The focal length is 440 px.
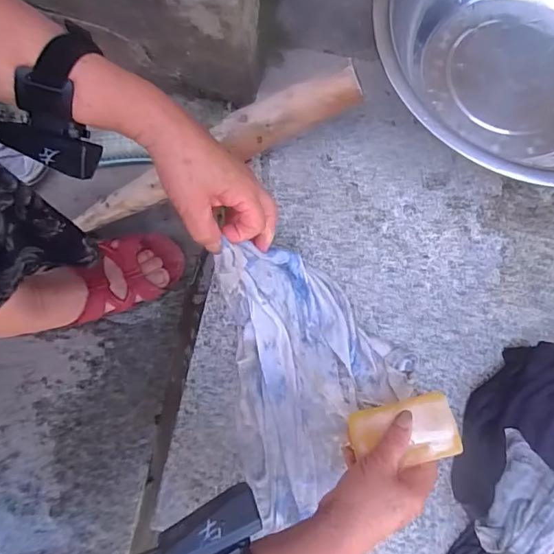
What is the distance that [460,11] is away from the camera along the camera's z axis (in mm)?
527

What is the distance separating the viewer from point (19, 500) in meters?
0.631

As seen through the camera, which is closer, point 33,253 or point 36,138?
point 36,138

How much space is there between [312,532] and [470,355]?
10.29 inches

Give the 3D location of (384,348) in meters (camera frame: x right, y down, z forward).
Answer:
(0.126, 0.080, 0.502)

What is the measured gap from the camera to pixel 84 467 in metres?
0.621

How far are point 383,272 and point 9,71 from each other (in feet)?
1.300

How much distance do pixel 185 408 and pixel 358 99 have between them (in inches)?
15.83

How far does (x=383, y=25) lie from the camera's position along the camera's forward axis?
43.4cm

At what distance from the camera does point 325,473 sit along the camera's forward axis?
1.635 ft

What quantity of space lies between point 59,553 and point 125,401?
0.192 m

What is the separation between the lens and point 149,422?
609 mm

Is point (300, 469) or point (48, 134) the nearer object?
point (48, 134)

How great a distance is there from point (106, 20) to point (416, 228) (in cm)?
42.8

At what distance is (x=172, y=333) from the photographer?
0.616 m

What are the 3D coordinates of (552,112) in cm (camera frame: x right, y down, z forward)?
(35.5, -21.2, 50.9)

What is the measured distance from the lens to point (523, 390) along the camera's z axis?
43.0cm

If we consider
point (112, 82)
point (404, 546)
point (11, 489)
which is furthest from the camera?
point (11, 489)

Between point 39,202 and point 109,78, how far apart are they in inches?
5.09

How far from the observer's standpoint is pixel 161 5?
1.428 ft

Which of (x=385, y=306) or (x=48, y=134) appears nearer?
(x=48, y=134)

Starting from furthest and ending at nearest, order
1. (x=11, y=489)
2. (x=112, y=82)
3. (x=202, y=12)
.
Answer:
(x=11, y=489) > (x=202, y=12) > (x=112, y=82)

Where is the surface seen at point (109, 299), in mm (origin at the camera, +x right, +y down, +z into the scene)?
(-205, 24, 584)
